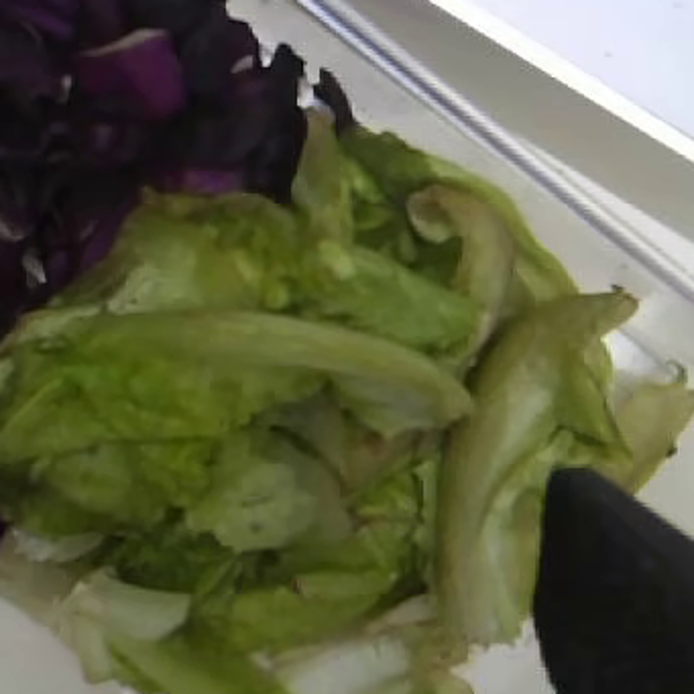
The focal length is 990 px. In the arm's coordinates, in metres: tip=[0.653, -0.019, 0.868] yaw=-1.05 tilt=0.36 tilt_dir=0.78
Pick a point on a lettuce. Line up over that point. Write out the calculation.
Lettuce: at (292, 444)
Where the gripper would land: (242, 445)
Gap right in the image: about 0.009 m
Gap up in the image: about -0.001 m
Image right, in the arm's axes = (cos(yaw), sin(yaw)) = (cos(-1.05), sin(-1.05)) = (0.498, -0.867)
Image up, in the arm's axes = (-sin(yaw), cos(yaw)) = (0.867, 0.498)
Move = gap right * image right + gap up * image up = 0.009 * (0.498, -0.867) + (-0.001) * (0.867, 0.498) = (0.004, -0.008) m
Target = tip + move = (0.653, -0.019) + (0.004, -0.008) = (0.657, -0.027) m
Distance to move = sqrt(0.004^2 + (-0.008)^2) = 0.009 m
Lined up before the move (within 0.02 m)? 0.009 < 0.02, so yes
